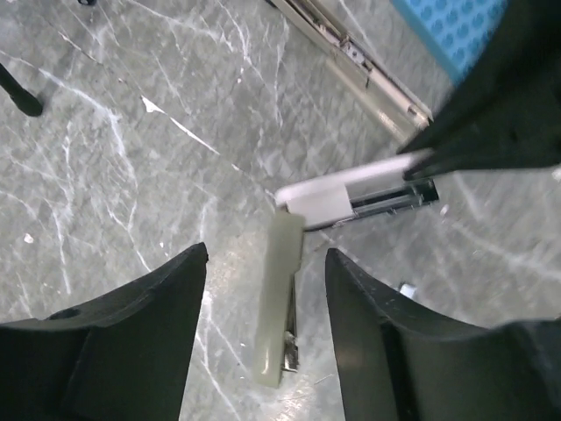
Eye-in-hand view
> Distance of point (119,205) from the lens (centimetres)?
It's about 33.0 cm away.
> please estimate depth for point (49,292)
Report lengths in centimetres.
It's 32.9 cm away.
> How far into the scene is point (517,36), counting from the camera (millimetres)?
124 mm.
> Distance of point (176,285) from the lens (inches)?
Roughly 4.2 in.
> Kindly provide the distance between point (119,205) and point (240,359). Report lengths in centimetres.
Straight line: 18.5 cm.
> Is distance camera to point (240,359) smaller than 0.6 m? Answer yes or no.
Yes
